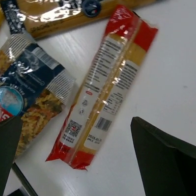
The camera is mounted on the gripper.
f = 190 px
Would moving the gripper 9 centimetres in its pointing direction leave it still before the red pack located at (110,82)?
Yes

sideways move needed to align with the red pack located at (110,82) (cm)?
5.0 right

